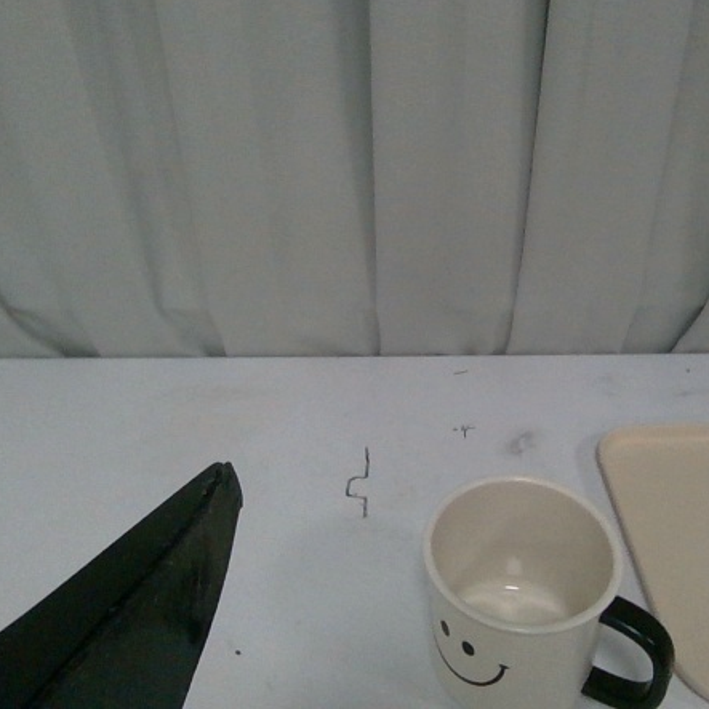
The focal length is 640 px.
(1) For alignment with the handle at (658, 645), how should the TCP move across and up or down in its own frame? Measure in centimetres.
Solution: Right 9.4 centimetres, then down 19.3 centimetres
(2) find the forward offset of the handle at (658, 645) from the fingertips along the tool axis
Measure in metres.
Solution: 0.098 metres
